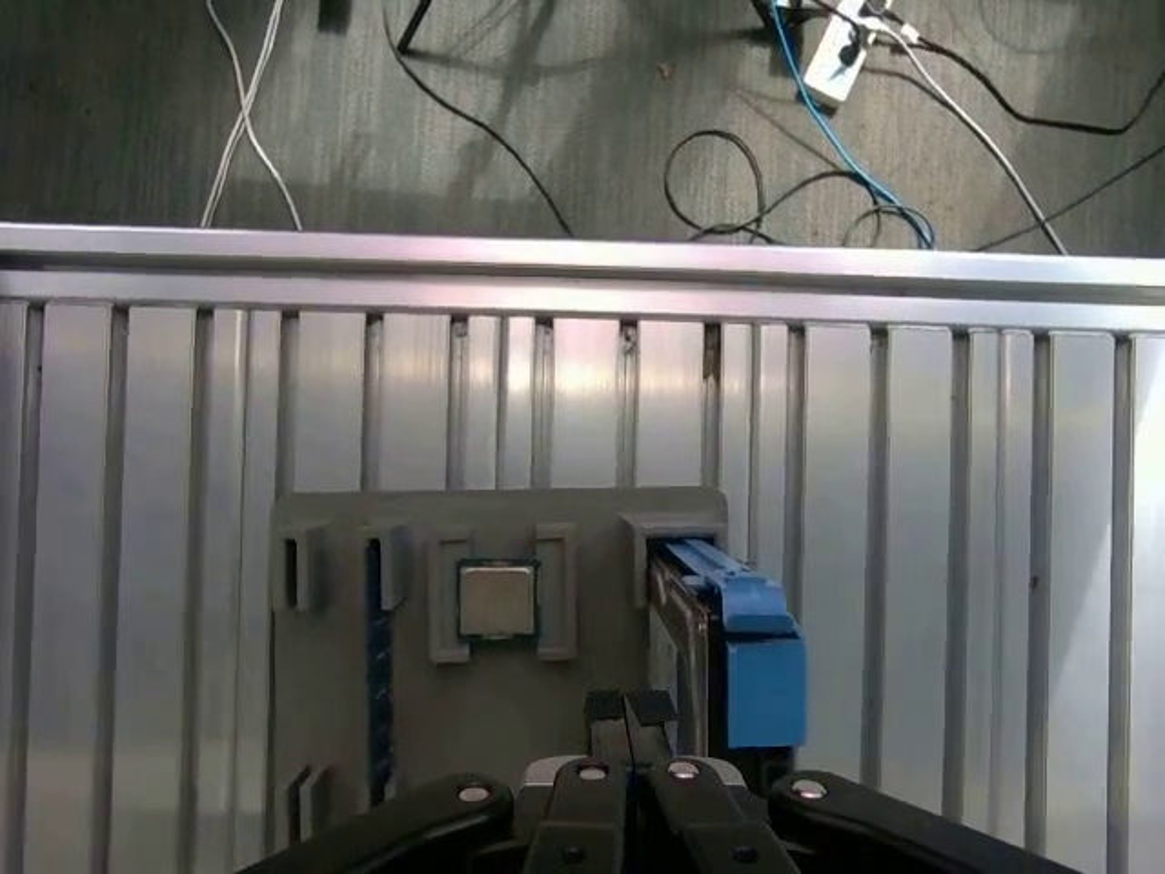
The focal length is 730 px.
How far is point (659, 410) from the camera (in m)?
0.34
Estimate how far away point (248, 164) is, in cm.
117.8
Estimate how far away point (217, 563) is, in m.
0.34
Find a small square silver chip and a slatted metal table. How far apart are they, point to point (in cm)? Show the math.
Small square silver chip: pixel (496, 596), depth ~ 31.6 cm
Slatted metal table: pixel (949, 548), depth ~ 34.6 cm
Difference in the image plane ~ 21.5 cm
Depth difference = 34.6 - 31.6 = 3.0 cm
Straight-line distance = sqrt(difference in the image plane**2 + depth difference**2) = sqrt(21.5**2 + 3.0**2) = 21.7 cm
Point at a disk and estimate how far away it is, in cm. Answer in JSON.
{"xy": [685, 619], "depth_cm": 20.7}
